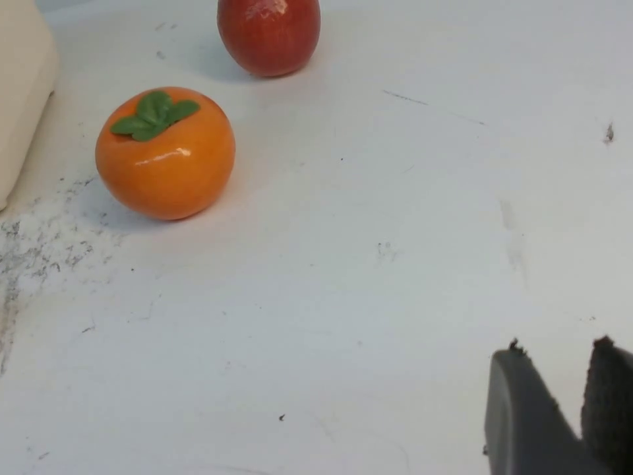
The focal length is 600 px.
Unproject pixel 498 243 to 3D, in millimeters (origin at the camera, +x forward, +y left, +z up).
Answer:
(311, -94, -3)

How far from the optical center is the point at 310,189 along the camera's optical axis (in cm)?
37.6

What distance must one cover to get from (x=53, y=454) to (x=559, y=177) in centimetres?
29.5

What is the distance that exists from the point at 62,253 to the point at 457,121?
0.268 meters

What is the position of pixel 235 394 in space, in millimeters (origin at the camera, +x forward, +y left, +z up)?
(276, 38, -73)

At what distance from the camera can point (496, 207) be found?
330 mm

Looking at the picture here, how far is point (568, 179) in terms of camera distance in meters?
0.335

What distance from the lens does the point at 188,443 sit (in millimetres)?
262

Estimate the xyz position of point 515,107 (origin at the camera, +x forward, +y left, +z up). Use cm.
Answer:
(39.5, -13.1, 8.5)

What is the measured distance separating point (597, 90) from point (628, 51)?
0.177 feet

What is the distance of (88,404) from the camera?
0.949 feet

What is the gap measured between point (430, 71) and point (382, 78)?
1.44 inches

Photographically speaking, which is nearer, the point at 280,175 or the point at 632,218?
the point at 632,218

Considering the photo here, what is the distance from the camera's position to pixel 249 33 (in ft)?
1.472

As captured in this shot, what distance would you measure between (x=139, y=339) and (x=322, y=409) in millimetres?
111

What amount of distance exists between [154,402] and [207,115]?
16.7cm

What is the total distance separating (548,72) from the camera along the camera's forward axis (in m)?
0.417

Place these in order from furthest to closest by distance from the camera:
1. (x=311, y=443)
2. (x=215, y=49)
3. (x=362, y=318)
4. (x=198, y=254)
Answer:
(x=215, y=49) → (x=198, y=254) → (x=362, y=318) → (x=311, y=443)

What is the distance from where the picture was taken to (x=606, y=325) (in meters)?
0.262

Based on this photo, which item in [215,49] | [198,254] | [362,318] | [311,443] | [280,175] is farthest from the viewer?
[215,49]

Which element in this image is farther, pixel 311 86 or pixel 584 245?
pixel 311 86

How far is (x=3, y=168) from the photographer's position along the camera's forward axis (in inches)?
15.99

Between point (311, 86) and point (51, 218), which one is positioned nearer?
point (51, 218)
